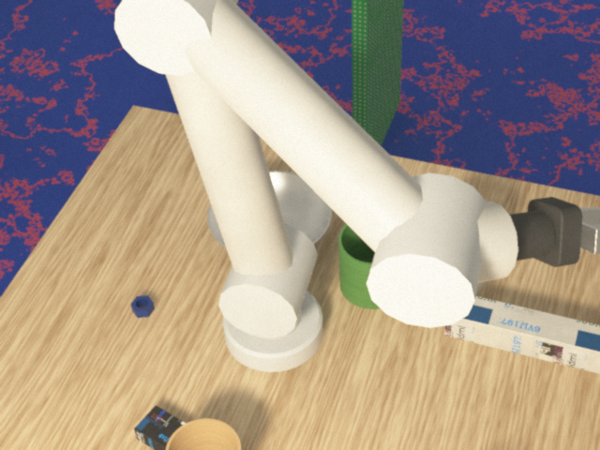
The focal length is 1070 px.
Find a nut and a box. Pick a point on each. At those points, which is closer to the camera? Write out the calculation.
Nut: pixel (143, 310), depth ≈ 136.7 cm
Box: pixel (157, 428), depth ≈ 123.0 cm
Comparison: 123.0 < 136.7
Answer: box
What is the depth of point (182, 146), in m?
1.608
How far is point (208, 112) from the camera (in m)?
1.059
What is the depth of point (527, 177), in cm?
288.0
